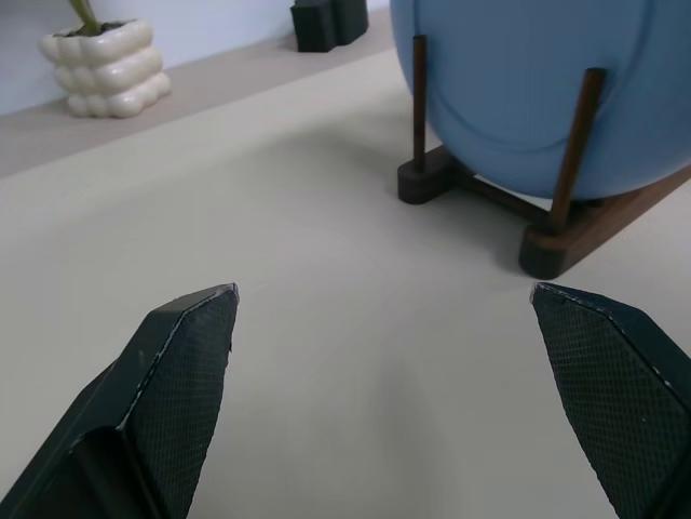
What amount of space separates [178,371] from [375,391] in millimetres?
104

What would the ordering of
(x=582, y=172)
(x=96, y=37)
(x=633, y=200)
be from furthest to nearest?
(x=96, y=37), (x=633, y=200), (x=582, y=172)

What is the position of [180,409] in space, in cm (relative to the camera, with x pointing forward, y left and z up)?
(7.0, 2.7, -2.4)

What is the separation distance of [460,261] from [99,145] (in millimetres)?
363

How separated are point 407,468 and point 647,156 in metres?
0.150

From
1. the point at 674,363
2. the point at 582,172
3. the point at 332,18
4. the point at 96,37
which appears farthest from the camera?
the point at 332,18

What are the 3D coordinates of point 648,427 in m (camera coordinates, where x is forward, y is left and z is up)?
(0.064, -0.046, -0.025)

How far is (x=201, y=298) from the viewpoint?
0.085 meters

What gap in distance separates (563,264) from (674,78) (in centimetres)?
8.7

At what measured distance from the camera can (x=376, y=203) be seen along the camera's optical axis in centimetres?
27.3

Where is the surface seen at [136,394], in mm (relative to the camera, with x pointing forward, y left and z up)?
(59, 29, -19)

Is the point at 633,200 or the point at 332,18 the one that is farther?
the point at 332,18

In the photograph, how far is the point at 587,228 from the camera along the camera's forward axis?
0.209 metres

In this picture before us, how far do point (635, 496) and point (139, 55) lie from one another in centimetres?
53.5

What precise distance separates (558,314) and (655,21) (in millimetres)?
114

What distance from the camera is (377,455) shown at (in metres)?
0.141

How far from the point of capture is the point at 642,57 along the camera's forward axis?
0.144 meters

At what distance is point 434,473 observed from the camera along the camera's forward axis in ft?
0.436

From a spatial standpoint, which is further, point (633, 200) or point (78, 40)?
point (78, 40)

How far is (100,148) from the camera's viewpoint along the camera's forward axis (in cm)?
39.4

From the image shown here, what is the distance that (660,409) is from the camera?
0.201 ft

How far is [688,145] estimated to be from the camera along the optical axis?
0.160m

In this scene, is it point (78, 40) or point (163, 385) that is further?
point (78, 40)
